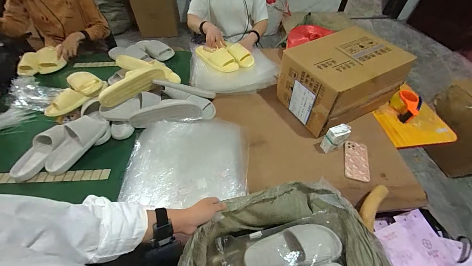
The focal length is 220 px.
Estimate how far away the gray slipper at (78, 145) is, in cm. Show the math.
Edges: (48, 172), (103, 119)
Actual span across the line of sight ≈ 27.6 cm
Span in pixels = √((103 - 48)² + (172 - 119)²) = 76 px
Depth = focal length · actual span / span in pixels = 220 · 27.6 / 76 = 79.9 cm
